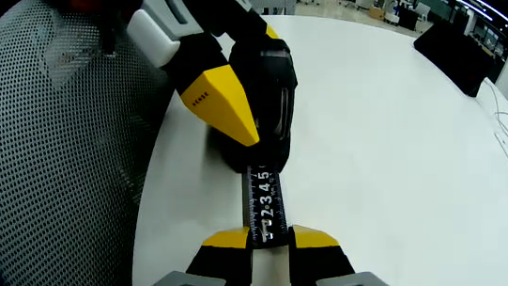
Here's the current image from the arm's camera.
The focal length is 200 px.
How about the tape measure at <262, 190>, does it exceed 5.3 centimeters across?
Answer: No.
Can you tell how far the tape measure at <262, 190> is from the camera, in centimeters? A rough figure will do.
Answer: 13 centimeters.
